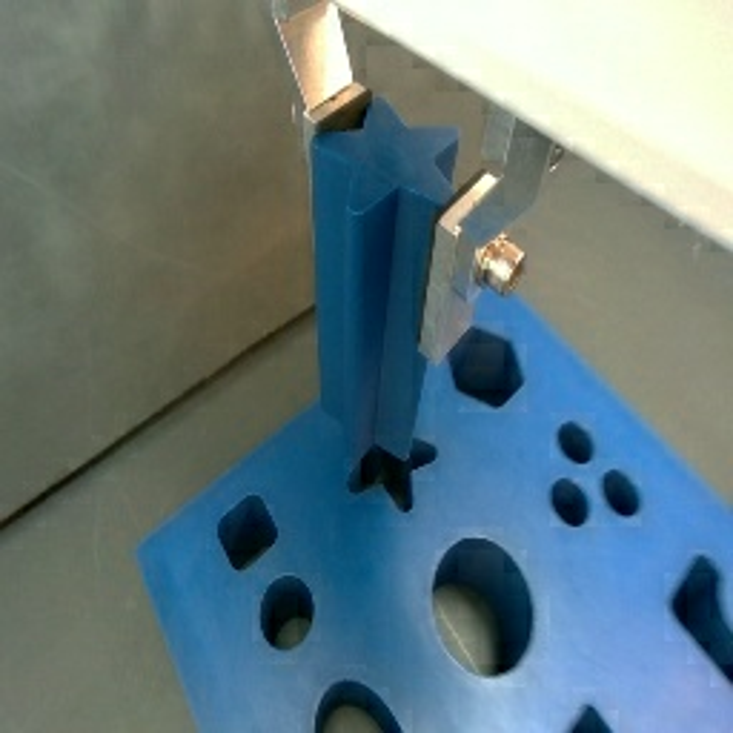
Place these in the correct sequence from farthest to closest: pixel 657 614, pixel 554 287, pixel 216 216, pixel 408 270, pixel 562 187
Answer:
pixel 562 187
pixel 554 287
pixel 216 216
pixel 657 614
pixel 408 270

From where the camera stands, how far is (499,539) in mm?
199

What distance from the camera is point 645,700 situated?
170mm

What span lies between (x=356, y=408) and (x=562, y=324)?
23.9 cm

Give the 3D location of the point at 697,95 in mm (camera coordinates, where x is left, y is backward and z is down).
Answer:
(-49, -64, -30)

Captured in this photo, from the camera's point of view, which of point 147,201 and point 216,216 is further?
point 216,216

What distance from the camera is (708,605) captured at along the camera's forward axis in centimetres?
19.6

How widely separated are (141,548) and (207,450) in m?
0.082

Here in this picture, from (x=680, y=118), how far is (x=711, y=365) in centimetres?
32.8

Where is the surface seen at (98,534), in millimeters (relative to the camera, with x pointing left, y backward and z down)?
(144, -248, 69)

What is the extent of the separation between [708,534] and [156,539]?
0.248 m

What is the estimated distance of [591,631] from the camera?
7.14 inches

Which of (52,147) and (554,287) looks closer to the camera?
(52,147)

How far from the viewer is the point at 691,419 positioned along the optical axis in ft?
0.968

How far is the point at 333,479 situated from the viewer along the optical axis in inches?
8.32

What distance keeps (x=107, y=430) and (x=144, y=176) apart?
0.115 metres

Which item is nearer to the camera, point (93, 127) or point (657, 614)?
point (657, 614)

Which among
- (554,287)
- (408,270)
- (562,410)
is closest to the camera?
(408,270)

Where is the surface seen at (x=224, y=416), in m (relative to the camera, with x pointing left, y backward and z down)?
(0.085, -0.285, 0.022)

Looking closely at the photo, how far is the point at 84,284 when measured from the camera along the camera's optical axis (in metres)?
0.251

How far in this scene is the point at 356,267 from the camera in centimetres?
11.8

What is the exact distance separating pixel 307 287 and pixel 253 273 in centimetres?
4.3

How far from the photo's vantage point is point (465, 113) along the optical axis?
0.369 metres
